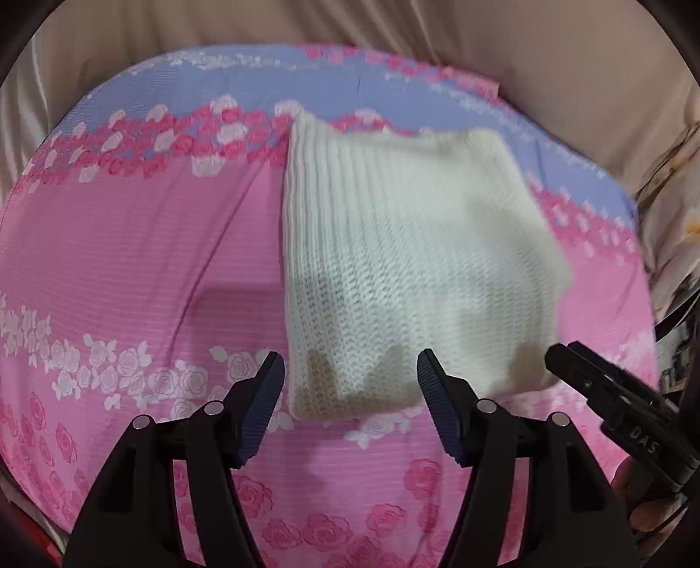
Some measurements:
Which of the spot at [543, 154] and the spot at [140, 373] is at the front, depth-wise?
Answer:
the spot at [140, 373]
How far apart are the rose-print sheet seen at [131, 262] and the spot at [479, 271] in real space, point to point? Don't guess: give "none" if it isn't shown.
Answer:
10.4 in
Is the spot at [184, 382] nearer than 8 in to the camera or not?
Answer:
yes
